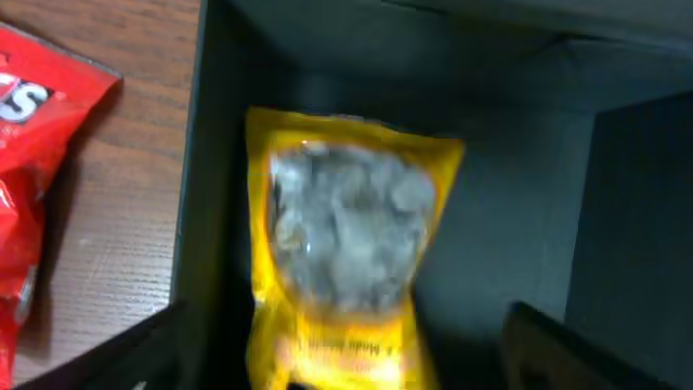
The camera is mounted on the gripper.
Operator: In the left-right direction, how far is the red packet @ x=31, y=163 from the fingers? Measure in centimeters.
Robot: left 14.2 cm
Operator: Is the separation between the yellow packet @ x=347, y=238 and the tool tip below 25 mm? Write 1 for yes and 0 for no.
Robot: 0
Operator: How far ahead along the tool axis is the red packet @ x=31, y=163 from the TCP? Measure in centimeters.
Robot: ~7.5 cm
